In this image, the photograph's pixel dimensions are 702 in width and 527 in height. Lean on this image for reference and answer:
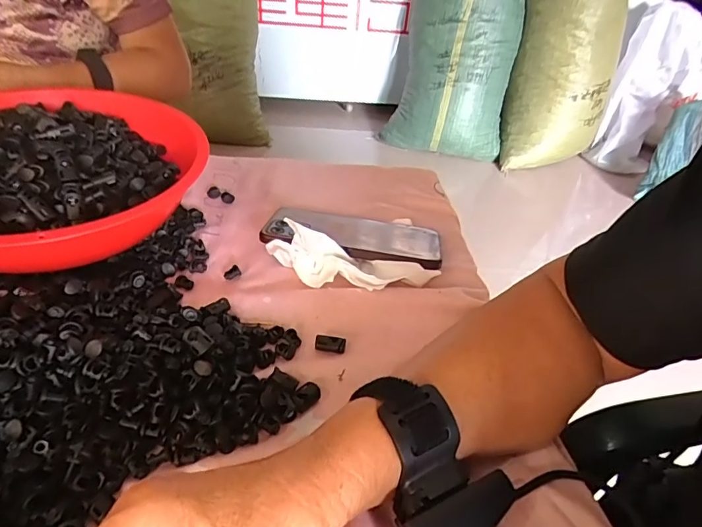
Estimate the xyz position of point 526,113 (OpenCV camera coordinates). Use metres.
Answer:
(0.600, -0.512, 1.572)

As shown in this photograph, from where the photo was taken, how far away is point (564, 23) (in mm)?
1459

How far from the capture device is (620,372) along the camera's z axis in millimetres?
312

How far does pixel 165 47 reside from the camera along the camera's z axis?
2.083 feet

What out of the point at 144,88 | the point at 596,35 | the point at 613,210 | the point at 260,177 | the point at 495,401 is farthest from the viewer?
the point at 613,210

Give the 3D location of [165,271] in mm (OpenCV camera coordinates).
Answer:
(-155, 6, 384)

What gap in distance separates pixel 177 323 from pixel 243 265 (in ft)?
0.319

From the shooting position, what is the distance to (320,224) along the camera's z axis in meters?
0.435

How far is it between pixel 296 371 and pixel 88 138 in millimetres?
248

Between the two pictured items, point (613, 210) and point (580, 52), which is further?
point (613, 210)

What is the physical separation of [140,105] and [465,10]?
4.574ft

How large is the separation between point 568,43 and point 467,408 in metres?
1.534

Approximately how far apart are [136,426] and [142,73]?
1.786 feet

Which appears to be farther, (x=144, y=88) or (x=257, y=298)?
(x=144, y=88)

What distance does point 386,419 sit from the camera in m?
0.232

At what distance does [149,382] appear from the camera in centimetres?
27.8

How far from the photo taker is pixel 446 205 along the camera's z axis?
50.4cm

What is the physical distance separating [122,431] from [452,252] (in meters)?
0.307

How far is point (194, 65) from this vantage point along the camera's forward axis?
4.777 ft

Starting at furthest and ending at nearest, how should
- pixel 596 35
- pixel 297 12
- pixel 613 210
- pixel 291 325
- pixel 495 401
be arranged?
pixel 613 210
pixel 297 12
pixel 596 35
pixel 291 325
pixel 495 401

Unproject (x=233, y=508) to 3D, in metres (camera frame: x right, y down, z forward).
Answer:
(-0.047, 0.098, 0.185)

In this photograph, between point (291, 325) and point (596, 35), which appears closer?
point (291, 325)

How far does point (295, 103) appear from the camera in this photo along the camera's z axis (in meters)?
1.863
